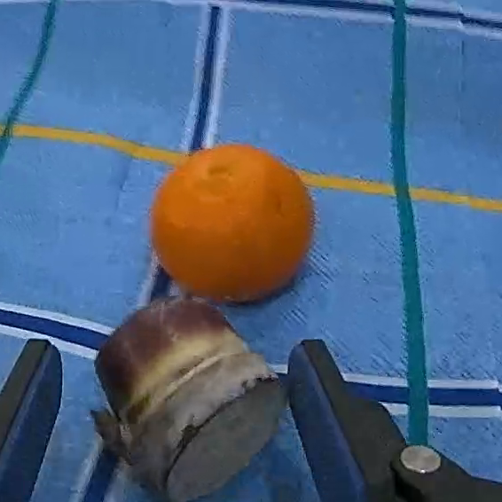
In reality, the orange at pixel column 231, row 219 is 5 cm wide.
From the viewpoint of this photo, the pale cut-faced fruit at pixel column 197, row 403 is 10 cm away.
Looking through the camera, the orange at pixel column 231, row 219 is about 14 cm away.
